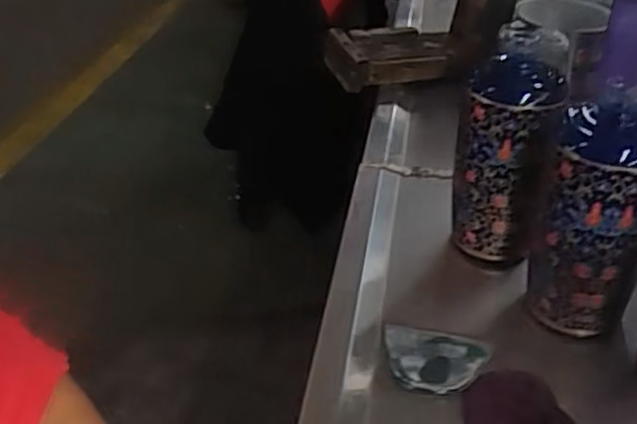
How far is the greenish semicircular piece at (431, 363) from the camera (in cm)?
47.3
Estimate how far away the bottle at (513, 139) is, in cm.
53.8
